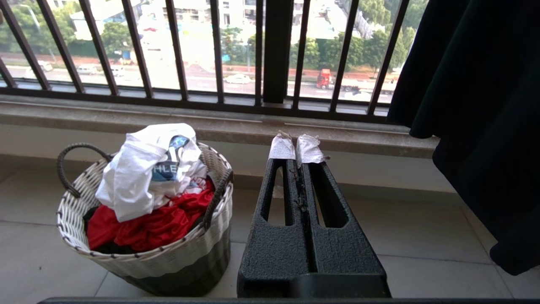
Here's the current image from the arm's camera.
(1) What's the real length of the white garment at (130, 193), longest dimension? Report lengths in cm.
Solution: 24.2 centimeters.
(2) Can you tell how far the white garment at (130, 193) is from the camera? Report lengths in cm.
Solution: 49.0 centimeters.
(3) Before the grasp: does the white garment at (130, 193) fit within a 9 centimeters grip aperture? Yes or no?
Solution: No.
